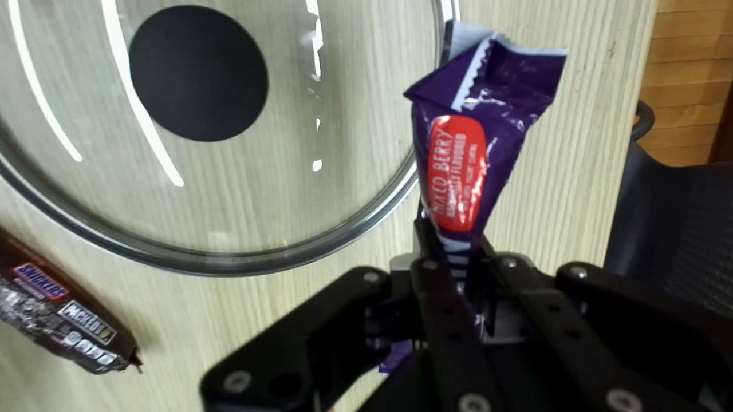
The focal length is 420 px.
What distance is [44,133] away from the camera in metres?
0.242

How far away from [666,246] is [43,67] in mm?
717

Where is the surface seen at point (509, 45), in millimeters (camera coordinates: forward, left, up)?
(128, -43, 48)

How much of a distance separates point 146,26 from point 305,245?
6.74 inches

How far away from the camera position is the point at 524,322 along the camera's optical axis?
0.102 m

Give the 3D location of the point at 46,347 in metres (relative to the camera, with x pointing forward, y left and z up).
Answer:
(0.271, 0.211, -0.095)

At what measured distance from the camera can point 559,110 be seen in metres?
0.294

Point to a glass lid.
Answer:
(320, 228)

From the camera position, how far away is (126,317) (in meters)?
0.303

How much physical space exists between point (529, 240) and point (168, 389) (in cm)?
31.5

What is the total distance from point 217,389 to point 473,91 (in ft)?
0.343

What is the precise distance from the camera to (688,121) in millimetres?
1197

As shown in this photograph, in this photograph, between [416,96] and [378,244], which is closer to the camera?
[416,96]

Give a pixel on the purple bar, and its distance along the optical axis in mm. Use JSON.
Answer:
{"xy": [464, 166], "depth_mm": 133}

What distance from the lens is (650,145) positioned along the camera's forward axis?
120.8 cm

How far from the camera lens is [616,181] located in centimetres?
32.9

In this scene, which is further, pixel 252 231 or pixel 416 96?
pixel 252 231

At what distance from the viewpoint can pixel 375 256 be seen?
1.042 ft

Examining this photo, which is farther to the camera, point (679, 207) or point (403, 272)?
point (679, 207)
